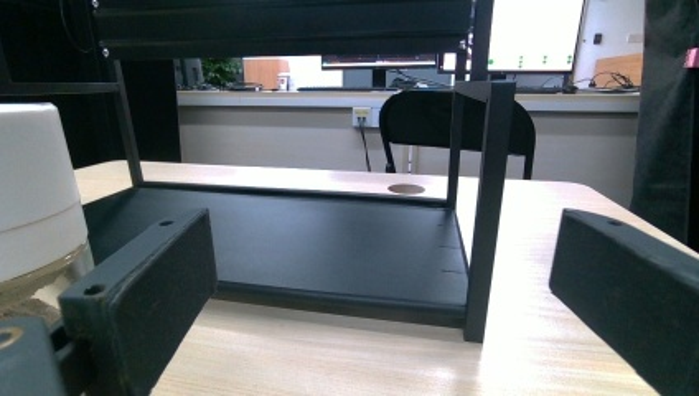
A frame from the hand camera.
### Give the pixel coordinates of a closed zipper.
The camera can't see the closed zipper from here.

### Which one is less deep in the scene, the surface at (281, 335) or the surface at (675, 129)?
The surface at (281, 335), it seems.

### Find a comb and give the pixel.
I'd need a view that shows the comb, and this one doesn't.

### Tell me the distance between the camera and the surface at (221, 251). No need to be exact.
Around 28 centimeters.

